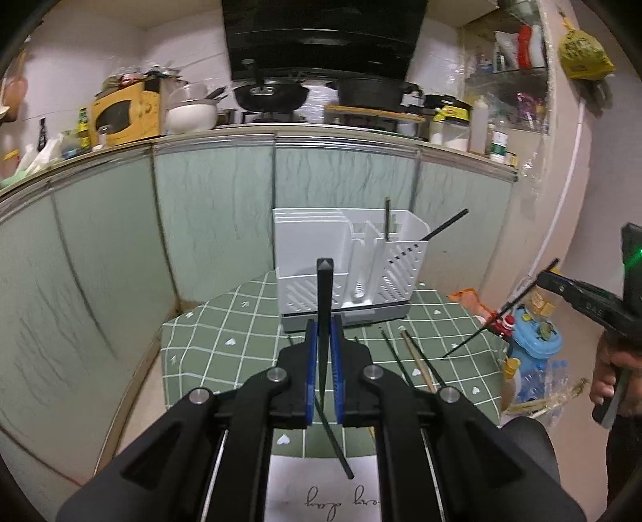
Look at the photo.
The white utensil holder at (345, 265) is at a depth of 37.0 cm.
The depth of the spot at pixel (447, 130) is 71.3 cm.
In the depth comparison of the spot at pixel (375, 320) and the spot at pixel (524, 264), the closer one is the spot at pixel (375, 320).
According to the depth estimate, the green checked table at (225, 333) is 37.9 cm from the camera.
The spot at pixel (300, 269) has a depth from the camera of 37.2 cm.
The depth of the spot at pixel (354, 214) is 40.7 cm.
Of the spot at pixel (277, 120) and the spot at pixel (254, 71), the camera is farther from the spot at pixel (277, 120).
